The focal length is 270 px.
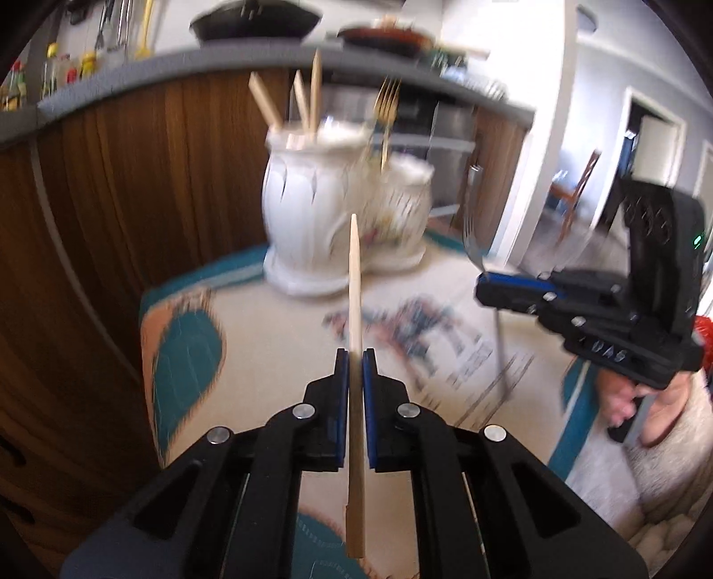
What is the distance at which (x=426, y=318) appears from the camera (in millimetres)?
263

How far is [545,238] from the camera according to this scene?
1839 mm

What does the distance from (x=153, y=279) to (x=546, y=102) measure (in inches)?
56.80

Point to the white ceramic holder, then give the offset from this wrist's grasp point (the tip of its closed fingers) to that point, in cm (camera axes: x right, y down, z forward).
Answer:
[321, 223], offset (-2.4, -8.8, 7.5)

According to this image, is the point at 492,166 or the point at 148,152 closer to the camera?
the point at 148,152

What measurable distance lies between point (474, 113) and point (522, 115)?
0.323 m

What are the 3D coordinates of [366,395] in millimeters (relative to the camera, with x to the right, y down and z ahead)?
(5, 36, 90)

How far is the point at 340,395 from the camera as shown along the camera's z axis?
0.088m

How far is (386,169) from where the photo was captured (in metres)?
0.286

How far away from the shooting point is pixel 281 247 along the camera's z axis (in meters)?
0.234

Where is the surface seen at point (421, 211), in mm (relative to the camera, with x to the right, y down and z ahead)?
(68, -80, 258)

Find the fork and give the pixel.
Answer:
(473,232)

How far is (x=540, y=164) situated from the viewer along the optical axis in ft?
2.880

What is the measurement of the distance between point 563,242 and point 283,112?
8.063 ft

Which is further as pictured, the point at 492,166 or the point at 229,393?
the point at 492,166

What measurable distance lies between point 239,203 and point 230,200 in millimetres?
19

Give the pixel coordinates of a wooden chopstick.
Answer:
(354, 285)

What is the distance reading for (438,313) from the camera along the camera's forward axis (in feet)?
0.887

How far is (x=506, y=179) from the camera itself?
982 millimetres

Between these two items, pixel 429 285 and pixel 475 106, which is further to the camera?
pixel 475 106
